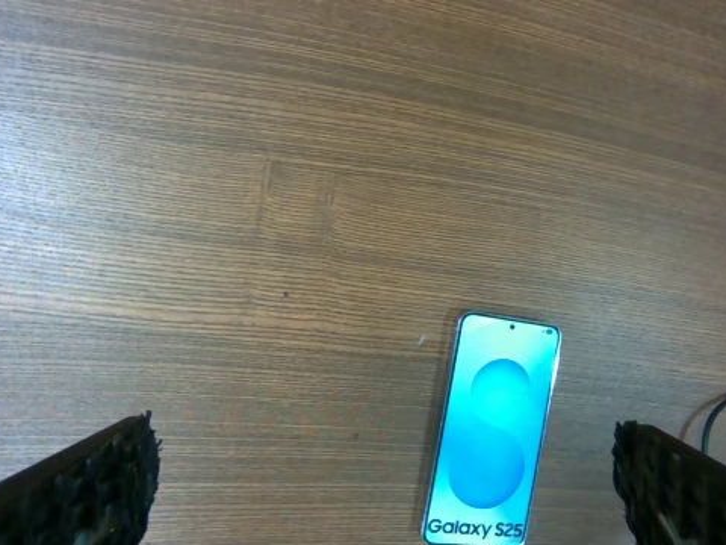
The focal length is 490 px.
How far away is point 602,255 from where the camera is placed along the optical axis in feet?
1.055

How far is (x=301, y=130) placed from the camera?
286 mm

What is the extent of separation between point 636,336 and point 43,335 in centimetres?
36.2

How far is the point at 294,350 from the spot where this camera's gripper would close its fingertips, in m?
0.198

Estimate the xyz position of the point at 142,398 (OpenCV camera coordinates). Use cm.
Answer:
(-11.9, 6.9, 27.4)

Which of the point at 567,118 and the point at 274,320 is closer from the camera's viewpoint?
the point at 274,320

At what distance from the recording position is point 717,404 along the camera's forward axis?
341 mm

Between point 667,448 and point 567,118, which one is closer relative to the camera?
point 667,448

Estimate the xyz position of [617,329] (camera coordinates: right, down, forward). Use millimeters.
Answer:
(175, 39, 325)

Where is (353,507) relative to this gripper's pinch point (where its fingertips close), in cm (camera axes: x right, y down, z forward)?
(-1.1, 10.8, 20.0)

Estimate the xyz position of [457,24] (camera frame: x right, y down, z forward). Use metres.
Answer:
(0.059, -0.154, 0.301)

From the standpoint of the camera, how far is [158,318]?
27.4 cm

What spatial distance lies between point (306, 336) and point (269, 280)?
0.038m

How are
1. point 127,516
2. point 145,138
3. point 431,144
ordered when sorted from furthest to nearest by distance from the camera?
1. point 431,144
2. point 145,138
3. point 127,516

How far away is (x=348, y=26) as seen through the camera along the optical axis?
0.950 ft

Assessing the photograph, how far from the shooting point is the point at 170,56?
0.274 metres

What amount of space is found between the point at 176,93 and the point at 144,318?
124mm

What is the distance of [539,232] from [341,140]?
0.140 m

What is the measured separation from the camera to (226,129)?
279 millimetres

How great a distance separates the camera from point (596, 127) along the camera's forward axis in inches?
12.56

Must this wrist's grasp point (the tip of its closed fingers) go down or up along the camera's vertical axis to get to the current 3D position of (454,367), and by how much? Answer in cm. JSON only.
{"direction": "down", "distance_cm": 2.4}

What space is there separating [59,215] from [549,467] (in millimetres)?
329

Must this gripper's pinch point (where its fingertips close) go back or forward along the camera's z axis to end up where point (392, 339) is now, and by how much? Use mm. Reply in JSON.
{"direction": "forward", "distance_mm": 202}

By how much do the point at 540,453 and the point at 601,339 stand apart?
0.086 m

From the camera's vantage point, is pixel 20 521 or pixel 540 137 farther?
pixel 540 137

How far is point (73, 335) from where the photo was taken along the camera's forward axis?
267mm

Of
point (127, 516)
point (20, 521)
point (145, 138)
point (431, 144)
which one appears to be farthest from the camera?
point (431, 144)
